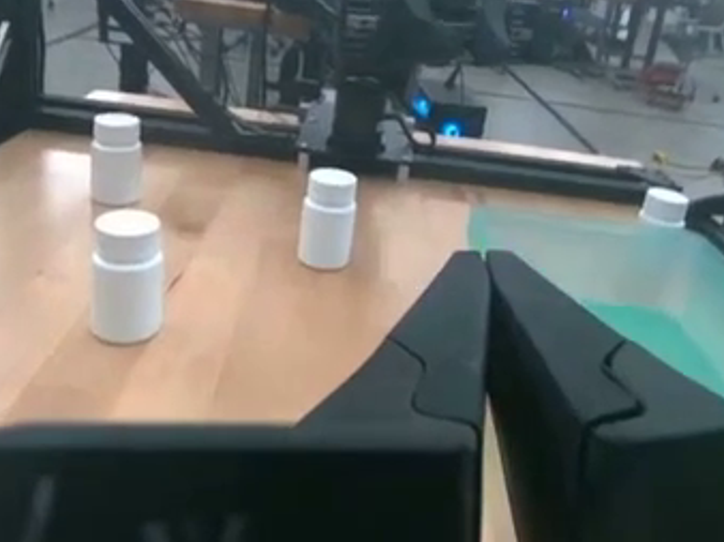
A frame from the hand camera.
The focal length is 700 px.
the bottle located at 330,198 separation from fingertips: 40 cm
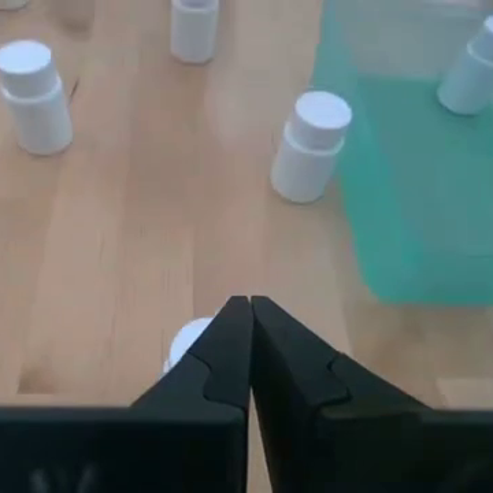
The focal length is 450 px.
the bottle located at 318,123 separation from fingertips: 19 cm
